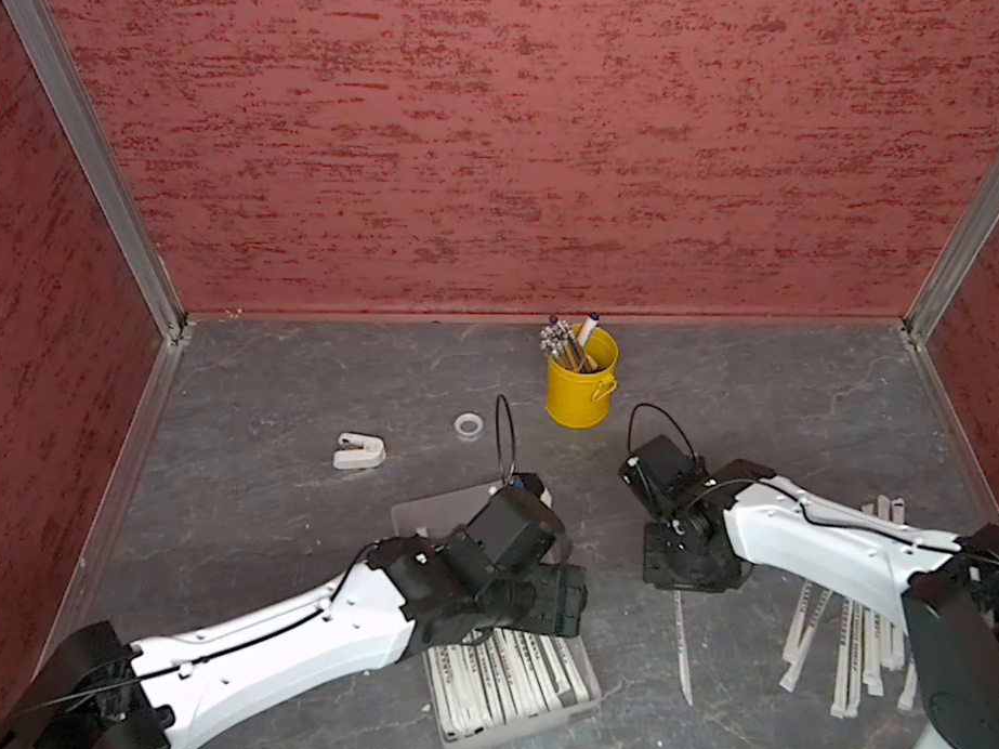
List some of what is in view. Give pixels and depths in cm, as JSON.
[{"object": "yellow metal cup", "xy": [576, 397], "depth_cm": 106.0}, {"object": "white plastic clip", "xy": [354, 451], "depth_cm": 105.4}]
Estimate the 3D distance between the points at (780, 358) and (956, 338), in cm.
26.9
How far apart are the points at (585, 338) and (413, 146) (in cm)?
34.0
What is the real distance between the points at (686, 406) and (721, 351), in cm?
12.5
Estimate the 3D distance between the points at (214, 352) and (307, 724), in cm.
59.6
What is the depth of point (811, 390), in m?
1.156
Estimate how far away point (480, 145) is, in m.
1.024
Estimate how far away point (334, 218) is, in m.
1.119
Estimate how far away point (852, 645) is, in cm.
90.3
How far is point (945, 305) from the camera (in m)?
1.212
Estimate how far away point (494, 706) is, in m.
0.853
